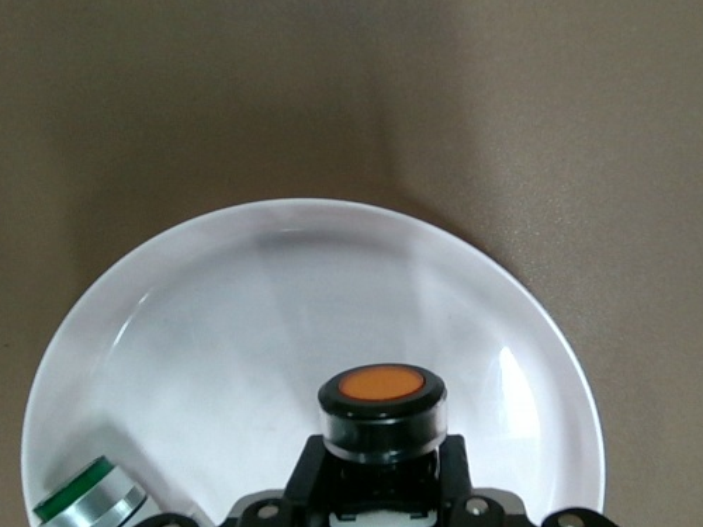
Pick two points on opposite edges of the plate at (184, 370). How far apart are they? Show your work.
Actual size ≈ 16.8 cm
Edges: (28, 400), (567, 344)
Size in pixels = √((567 - 28)² + (400 - 344)²) = 542 px
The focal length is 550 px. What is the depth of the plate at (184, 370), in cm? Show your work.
Distance = focal length × actual size / size in pixels = 550 × 16.8 / 542 = 17.0 cm
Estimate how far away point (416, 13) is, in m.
0.166
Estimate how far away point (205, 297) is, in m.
0.176
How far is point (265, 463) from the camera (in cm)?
18.8
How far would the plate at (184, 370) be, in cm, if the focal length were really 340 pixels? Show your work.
Distance = focal length × actual size / size in pixels = 340 × 16.8 / 542 = 10.5 cm
